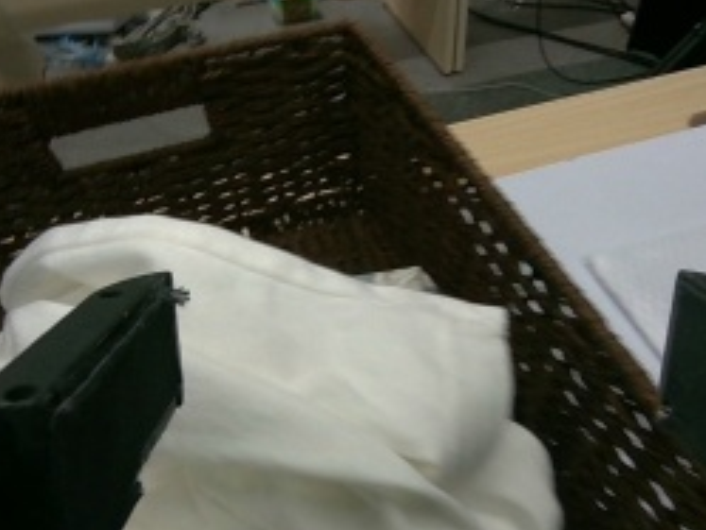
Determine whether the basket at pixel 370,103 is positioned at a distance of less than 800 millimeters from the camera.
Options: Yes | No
Yes
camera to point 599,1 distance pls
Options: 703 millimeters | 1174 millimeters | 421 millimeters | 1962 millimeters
1962 millimeters
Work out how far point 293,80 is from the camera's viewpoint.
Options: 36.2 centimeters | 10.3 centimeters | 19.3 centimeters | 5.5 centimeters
36.2 centimeters
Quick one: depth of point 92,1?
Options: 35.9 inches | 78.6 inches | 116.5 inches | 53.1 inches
53.1 inches
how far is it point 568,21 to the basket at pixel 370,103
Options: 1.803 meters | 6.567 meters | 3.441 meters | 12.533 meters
1.803 meters
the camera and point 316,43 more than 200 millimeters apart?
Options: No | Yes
Yes
